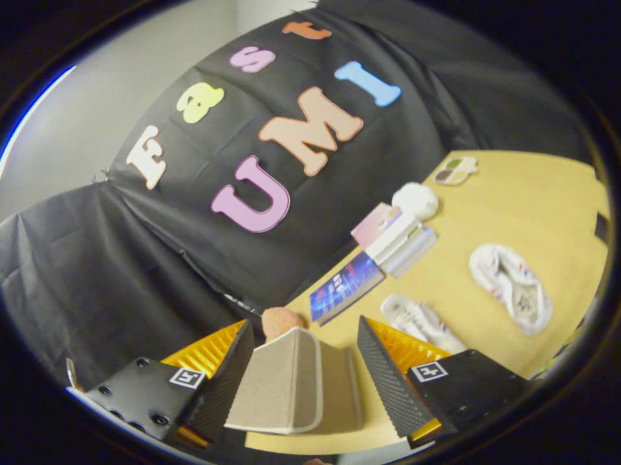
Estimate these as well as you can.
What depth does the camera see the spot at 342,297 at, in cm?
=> 57.0cm.
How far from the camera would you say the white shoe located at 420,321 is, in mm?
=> 288mm.
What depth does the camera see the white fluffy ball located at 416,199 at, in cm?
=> 55.7cm.
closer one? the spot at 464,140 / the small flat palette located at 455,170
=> The small flat palette located at 455,170.
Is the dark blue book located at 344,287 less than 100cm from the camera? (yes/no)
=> Yes.
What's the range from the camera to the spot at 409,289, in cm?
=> 44.8cm.
